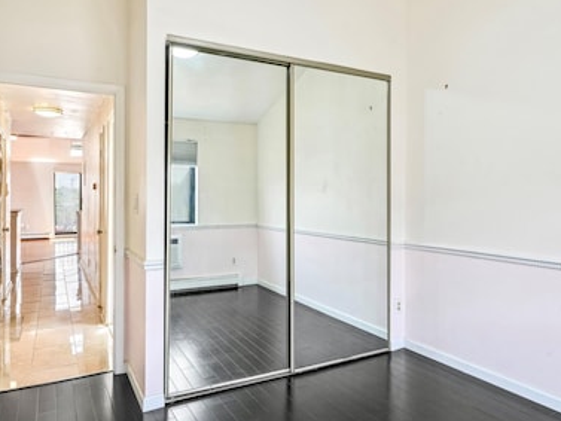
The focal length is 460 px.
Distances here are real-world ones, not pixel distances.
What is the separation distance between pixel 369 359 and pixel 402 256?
0.89m

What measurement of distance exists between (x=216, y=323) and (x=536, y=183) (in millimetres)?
2544

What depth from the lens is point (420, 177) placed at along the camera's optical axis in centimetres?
366

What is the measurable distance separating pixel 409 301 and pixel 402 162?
1.18 m

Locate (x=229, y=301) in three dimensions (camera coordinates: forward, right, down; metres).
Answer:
(3.77, -0.39, 0.73)

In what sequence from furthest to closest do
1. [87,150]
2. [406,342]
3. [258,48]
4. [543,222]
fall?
[87,150]
[406,342]
[258,48]
[543,222]

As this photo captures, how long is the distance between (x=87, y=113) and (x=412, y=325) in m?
4.38

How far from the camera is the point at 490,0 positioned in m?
3.04

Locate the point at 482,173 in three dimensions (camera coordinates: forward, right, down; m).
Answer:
(3.10, 1.43, -0.26)

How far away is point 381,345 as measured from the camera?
12.6 ft

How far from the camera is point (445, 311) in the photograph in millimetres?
3462

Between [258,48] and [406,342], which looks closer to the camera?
[258,48]

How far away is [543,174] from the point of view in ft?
8.93

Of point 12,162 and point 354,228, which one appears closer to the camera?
point 354,228

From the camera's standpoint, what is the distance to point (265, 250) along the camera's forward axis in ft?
12.0

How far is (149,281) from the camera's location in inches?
117

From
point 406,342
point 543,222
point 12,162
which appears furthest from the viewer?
point 12,162

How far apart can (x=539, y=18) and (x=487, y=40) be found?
385mm

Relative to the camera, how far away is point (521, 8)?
9.29 feet

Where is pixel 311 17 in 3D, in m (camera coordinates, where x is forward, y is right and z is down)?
(3.41, 0.25, -1.44)

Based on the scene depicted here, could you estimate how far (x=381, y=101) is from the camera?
12.5ft

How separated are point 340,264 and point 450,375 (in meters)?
1.23
